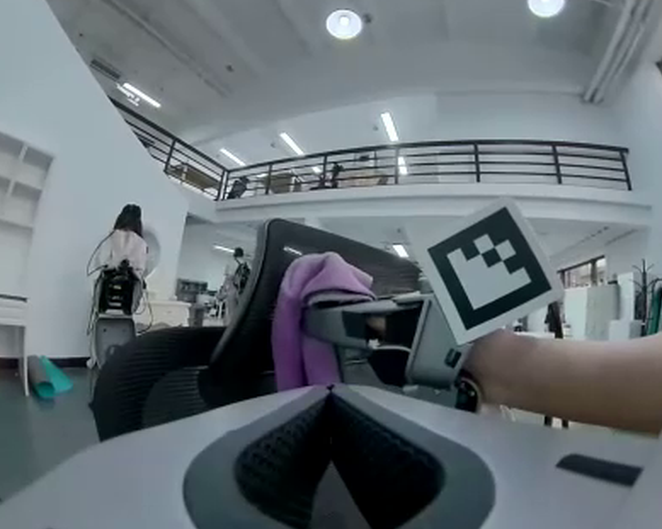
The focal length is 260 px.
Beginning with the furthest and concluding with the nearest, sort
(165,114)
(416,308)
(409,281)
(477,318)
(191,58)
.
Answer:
(165,114), (191,58), (409,281), (416,308), (477,318)

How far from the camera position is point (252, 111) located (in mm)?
5620

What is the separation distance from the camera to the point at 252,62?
473.8 cm

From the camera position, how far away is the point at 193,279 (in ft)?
19.386

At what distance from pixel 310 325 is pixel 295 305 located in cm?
2.2

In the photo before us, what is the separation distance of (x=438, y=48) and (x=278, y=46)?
3.237 meters

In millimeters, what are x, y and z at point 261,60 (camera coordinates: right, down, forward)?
(-1546, -4569, 4711)

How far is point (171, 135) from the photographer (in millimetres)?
3962

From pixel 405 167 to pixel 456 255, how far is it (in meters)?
4.517

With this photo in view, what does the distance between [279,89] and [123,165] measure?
4.411 m

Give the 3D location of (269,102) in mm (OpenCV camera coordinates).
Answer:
(-1447, -3847, 5400)

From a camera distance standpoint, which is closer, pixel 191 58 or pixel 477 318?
pixel 477 318

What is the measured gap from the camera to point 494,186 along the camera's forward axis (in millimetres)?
3045

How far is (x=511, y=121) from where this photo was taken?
3736mm

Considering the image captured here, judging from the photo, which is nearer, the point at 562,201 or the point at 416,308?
the point at 416,308

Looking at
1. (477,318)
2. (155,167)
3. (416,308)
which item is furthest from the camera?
(155,167)

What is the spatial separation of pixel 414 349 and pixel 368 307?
47mm

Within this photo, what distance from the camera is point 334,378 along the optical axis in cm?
19.5

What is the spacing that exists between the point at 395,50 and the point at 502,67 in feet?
6.700

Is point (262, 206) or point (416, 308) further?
point (262, 206)

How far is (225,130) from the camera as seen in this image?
6.039 metres

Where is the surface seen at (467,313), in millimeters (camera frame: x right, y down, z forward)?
(72, 26, 125)

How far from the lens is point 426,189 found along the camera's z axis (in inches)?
134.49
